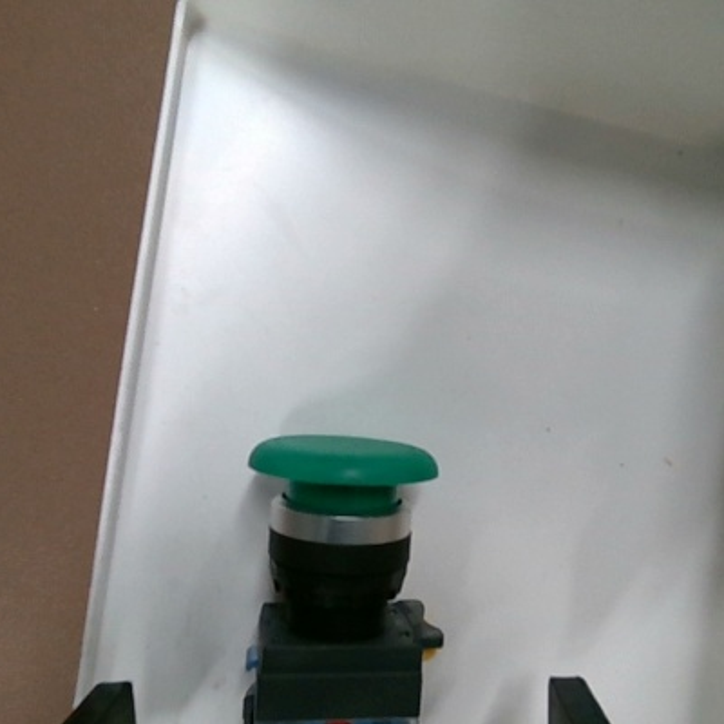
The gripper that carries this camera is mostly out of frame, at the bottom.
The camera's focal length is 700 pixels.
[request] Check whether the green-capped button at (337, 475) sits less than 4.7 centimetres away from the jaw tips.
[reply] no
